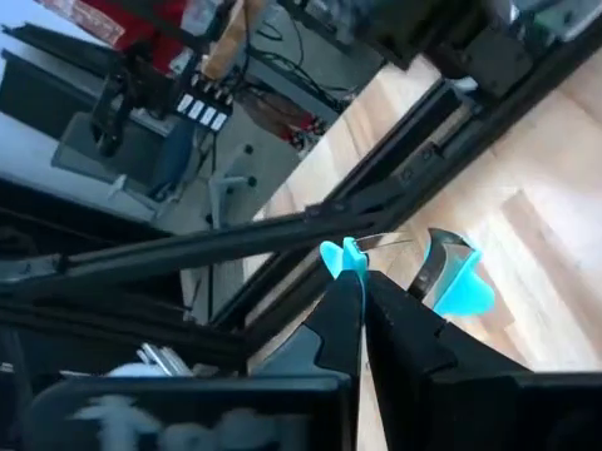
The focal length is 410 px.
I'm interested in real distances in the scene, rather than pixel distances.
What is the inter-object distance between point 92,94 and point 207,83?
2.785m

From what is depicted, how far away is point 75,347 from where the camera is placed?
1.229 feet

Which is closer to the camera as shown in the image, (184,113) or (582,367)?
(582,367)

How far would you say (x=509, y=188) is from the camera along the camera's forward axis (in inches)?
9.80

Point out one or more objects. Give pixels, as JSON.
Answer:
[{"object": "light-blue stapler remover", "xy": [459, 282]}]

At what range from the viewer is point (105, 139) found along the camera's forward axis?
1254 millimetres

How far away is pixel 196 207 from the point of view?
347.9 centimetres

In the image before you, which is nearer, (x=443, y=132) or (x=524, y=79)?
(x=524, y=79)

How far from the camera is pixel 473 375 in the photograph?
0.055 m

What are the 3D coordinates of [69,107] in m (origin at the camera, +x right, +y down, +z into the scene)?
(-1.953, -1.006, 3.587)

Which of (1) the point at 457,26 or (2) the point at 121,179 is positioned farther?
(2) the point at 121,179

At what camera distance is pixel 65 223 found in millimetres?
3047

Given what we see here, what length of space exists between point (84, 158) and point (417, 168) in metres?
2.863

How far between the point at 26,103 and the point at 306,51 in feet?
8.990

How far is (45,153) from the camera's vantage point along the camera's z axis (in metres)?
3.845

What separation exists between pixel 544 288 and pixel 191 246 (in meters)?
0.240

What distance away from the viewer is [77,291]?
32.3 centimetres

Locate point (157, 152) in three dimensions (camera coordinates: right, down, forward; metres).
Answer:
(-0.993, -0.512, 2.921)
